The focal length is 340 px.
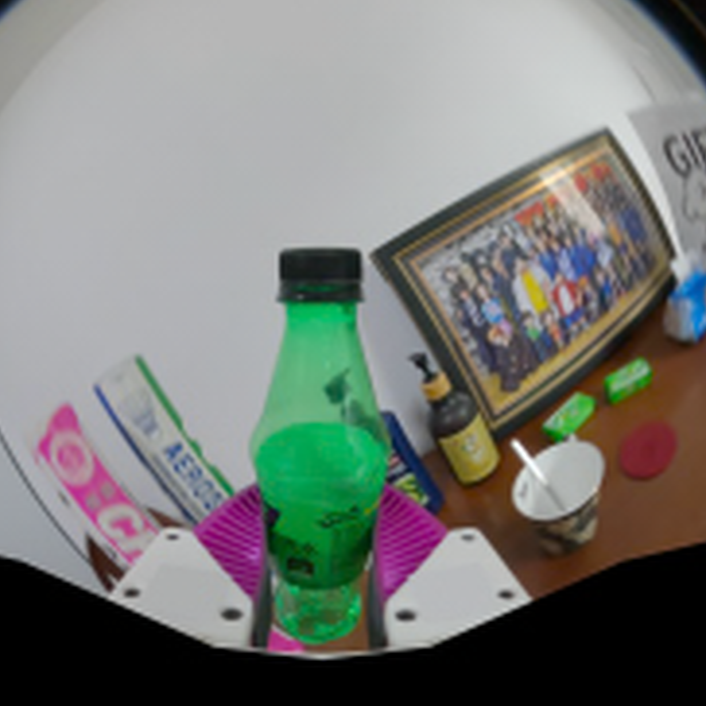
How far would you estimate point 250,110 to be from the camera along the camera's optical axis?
480mm

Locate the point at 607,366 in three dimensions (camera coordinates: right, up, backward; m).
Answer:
(0.435, -0.023, -0.452)

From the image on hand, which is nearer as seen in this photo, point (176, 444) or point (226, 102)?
point (176, 444)

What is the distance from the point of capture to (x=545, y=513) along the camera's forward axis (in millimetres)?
274

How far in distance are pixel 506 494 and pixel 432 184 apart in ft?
1.61

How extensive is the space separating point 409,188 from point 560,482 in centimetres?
48.4

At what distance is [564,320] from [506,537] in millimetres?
346

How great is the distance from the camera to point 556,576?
9.01 inches

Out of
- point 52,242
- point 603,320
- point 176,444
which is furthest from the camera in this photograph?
point 52,242

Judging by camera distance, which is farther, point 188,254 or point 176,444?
point 188,254

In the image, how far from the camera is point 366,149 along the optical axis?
502 millimetres

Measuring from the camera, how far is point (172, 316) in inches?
21.65

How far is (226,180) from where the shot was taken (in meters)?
0.51

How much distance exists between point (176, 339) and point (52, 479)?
0.40 metres

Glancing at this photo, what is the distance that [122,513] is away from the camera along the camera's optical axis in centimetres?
22.0

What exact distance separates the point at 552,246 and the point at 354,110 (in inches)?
16.10

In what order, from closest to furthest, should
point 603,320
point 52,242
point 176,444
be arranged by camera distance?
point 176,444, point 603,320, point 52,242

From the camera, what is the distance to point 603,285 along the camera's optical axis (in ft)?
1.51

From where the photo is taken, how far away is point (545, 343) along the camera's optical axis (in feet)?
1.58

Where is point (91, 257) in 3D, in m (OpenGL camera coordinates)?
(-0.532, 0.198, -0.521)

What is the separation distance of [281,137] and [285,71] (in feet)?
0.53

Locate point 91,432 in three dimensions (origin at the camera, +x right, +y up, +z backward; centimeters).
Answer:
(-59.9, -18.8, -59.5)

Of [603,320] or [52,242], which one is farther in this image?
[52,242]
